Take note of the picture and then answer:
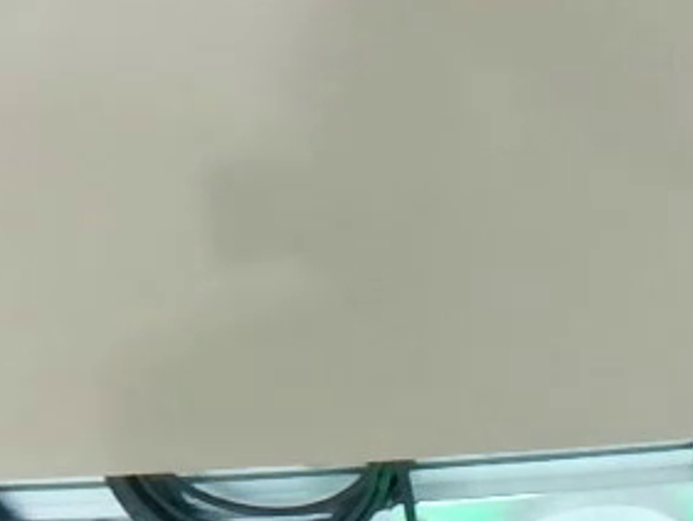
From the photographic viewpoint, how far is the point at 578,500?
49.0 cm

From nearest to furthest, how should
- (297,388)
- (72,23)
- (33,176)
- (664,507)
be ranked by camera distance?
(72,23) → (33,176) → (297,388) → (664,507)

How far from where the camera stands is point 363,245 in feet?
0.91

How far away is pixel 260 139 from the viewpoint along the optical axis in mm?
265

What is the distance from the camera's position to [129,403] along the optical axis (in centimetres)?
31.2

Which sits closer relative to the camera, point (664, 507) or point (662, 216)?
point (662, 216)

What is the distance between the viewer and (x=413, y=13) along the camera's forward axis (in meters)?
0.24

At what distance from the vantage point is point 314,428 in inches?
12.23

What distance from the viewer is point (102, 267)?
288 millimetres

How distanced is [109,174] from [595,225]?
5.94 inches

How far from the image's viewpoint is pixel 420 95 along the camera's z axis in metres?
0.26

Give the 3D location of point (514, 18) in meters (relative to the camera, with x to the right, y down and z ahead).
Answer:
(0.045, -0.068, 0.243)

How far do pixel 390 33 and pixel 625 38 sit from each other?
0.07m

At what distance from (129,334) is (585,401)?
15.8 cm

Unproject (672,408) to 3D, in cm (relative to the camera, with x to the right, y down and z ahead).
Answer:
(11.4, 5.1, 29.7)

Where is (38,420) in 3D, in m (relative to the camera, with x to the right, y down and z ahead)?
(-0.116, 0.057, 0.319)

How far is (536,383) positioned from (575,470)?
21.6cm

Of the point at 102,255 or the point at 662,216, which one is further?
the point at 102,255

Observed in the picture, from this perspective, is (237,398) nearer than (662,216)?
No

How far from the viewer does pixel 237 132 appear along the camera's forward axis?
0.867 feet

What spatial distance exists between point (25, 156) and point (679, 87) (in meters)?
0.20

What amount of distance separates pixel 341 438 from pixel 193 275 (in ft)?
0.26

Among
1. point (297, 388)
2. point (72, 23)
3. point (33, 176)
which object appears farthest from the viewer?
point (297, 388)
